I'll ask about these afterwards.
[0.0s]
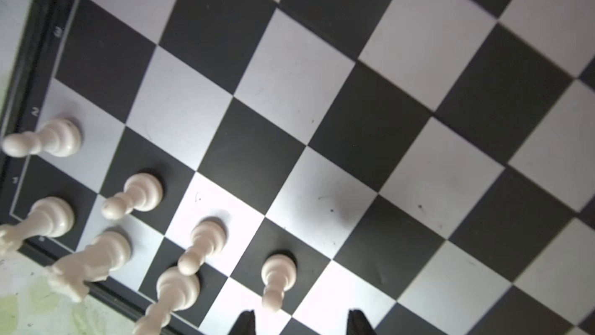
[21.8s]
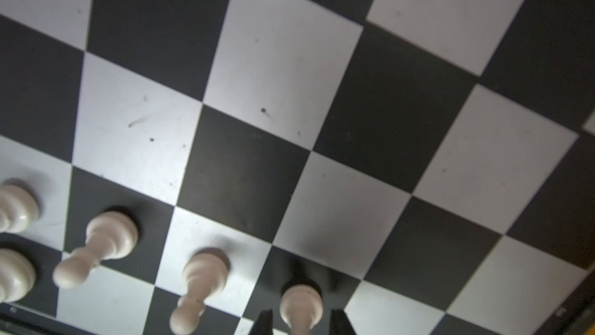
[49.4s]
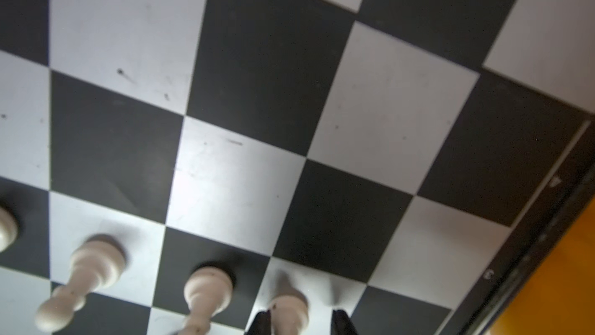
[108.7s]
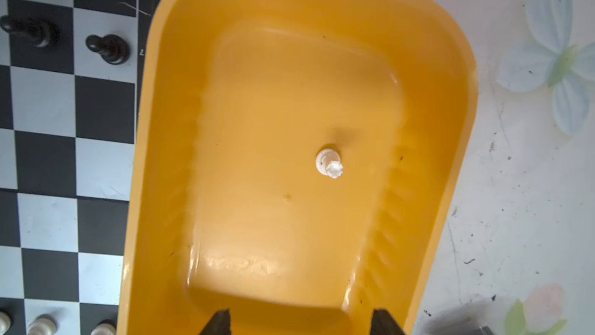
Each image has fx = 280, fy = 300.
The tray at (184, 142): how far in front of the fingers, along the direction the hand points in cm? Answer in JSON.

{"result_cm": 10.4}

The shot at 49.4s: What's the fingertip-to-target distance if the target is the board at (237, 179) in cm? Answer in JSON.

{"result_cm": 5.1}

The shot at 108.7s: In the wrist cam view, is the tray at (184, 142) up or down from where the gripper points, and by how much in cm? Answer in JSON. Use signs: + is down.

{"down_cm": -1.9}

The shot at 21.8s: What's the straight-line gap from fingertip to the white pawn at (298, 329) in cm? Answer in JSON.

{"result_cm": 0.3}

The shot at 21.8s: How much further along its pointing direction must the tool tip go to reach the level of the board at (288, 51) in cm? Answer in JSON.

{"result_cm": 2.2}

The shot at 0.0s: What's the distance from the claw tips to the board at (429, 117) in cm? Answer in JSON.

{"result_cm": 8.7}

